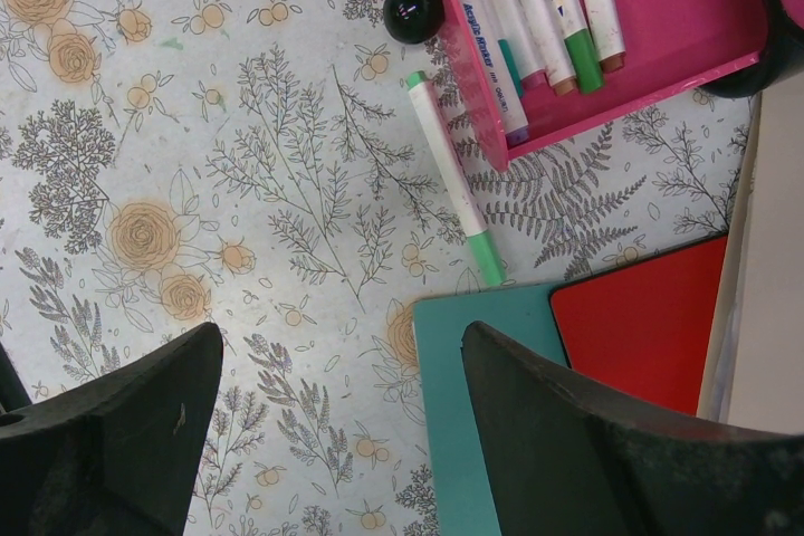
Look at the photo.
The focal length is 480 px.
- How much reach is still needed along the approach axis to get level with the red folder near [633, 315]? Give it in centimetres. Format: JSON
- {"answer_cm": 7.1}
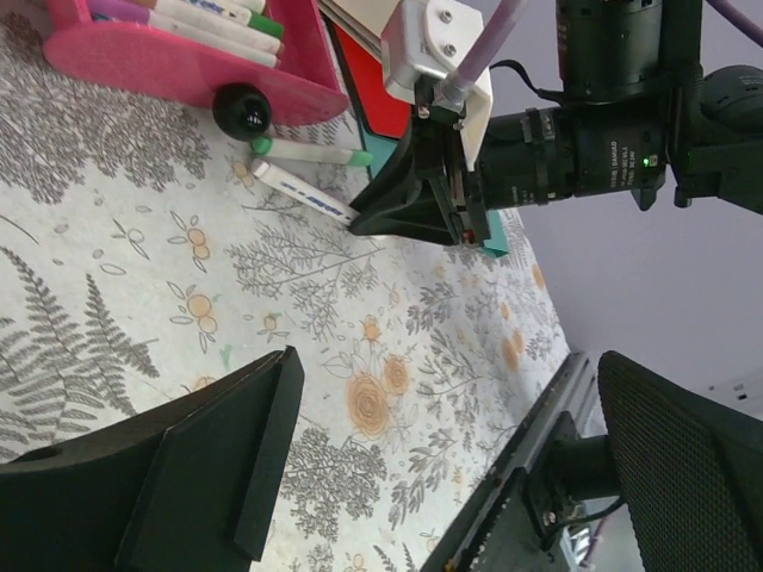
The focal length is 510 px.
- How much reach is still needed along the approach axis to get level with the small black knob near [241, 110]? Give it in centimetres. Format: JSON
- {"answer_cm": 16.4}
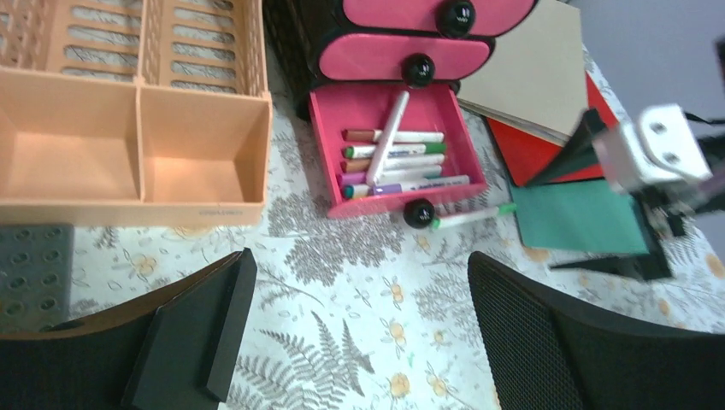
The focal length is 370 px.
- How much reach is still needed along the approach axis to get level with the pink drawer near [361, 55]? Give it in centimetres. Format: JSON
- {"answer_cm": 21.7}
